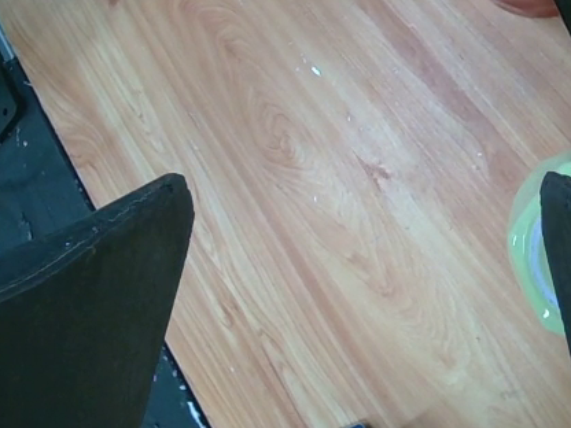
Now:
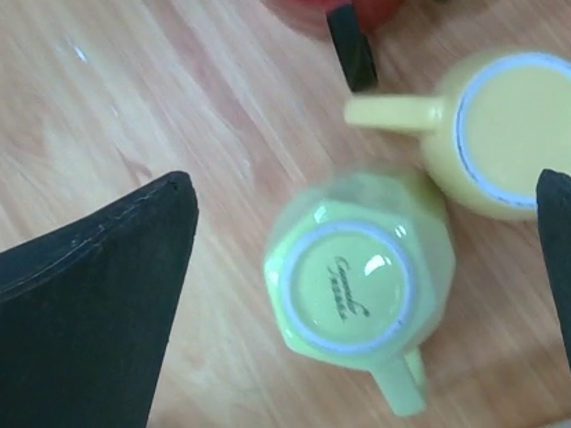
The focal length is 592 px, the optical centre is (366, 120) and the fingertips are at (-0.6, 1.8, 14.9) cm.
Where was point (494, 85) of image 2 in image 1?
out of view
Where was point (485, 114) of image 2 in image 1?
out of view
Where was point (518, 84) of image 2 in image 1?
out of view
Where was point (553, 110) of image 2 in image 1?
out of view
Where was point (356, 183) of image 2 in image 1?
out of view
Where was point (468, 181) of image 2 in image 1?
out of view
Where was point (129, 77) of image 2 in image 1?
[359, 84]
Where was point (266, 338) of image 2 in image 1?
[516, 334]
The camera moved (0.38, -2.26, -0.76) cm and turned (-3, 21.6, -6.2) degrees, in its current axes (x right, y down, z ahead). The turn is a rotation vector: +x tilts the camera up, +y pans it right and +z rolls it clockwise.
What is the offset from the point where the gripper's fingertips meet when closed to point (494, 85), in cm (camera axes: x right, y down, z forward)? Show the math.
Match in image 1: out of view, so can't triangulate
Estimated depth ≈ 21.4 cm
Right of the camera = (x - centre x) * depth / focal length = (494 - 366) * 21.4 / 592 = 4.6 cm
Down from the camera = (y - centre y) * depth / focal length = (85 - 120) * 21.4 / 592 = -1.3 cm
From the fingertips = (right, down, depth) - fingertips = (4.6, -1.3, 21.4) - (-0.6, 1.8, 14.9) = (5.2, -3.1, 6.5) cm
Between the fingers? no
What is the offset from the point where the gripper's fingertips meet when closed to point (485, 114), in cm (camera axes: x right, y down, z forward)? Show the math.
Match in image 1: out of view, so can't triangulate
Estimated depth ≈ 21.4 cm
Right of the camera = (x - centre x) * depth / focal length = (485 - 366) * 21.4 / 592 = 4.3 cm
Down from the camera = (y - centre y) * depth / focal length = (114 - 120) * 21.4 / 592 = -0.2 cm
From the fingertips = (right, down, depth) - fingertips = (4.3, -0.2, 21.4) - (-0.6, 1.8, 14.9) = (4.9, -2.0, 6.5) cm
Between the fingers? no
